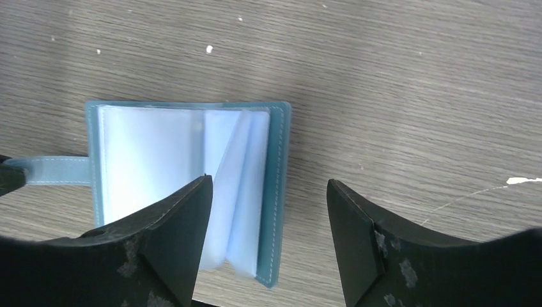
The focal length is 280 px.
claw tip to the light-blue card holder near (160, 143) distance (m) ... 0.088
